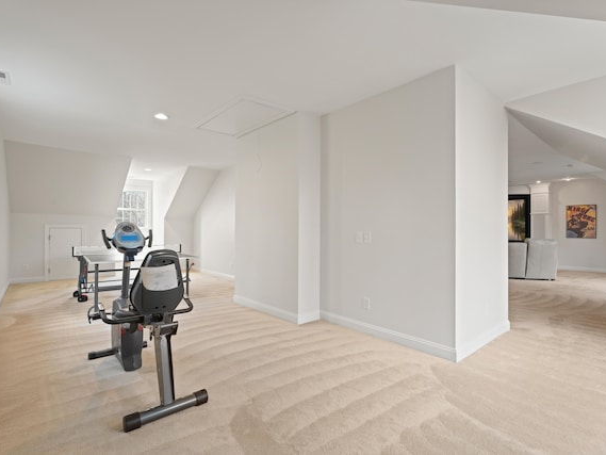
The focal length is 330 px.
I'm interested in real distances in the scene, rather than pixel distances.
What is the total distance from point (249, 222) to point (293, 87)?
2.06 m

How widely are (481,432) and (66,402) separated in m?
2.48

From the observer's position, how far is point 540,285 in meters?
6.70

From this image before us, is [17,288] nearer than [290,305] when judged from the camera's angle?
No

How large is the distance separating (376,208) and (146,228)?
7.89 meters

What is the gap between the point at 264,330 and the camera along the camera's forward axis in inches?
141

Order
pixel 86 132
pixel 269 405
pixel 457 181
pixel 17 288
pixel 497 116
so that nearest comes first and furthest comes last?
1. pixel 269 405
2. pixel 457 181
3. pixel 497 116
4. pixel 86 132
5. pixel 17 288

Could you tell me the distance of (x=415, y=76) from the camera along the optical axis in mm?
3048

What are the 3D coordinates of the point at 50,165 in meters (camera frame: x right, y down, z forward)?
(-4.74, -1.16, 6.12)

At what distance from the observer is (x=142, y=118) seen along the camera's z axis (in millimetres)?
4343

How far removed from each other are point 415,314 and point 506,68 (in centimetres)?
230

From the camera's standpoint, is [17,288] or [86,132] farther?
[17,288]

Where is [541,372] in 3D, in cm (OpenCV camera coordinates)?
(183, 111, 258)

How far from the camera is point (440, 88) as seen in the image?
2941mm

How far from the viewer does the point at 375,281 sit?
345 cm

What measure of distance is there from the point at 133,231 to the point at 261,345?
1.53 m

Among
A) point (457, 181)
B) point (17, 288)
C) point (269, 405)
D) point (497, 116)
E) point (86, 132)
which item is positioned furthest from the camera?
point (17, 288)

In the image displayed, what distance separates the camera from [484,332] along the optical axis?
3213 mm

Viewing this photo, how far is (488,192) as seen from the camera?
3323 millimetres

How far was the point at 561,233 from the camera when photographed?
31.5 ft

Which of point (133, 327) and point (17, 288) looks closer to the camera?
point (133, 327)

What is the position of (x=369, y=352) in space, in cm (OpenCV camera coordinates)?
(59, 112, 298)

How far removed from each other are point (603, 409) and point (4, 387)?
3.87 m
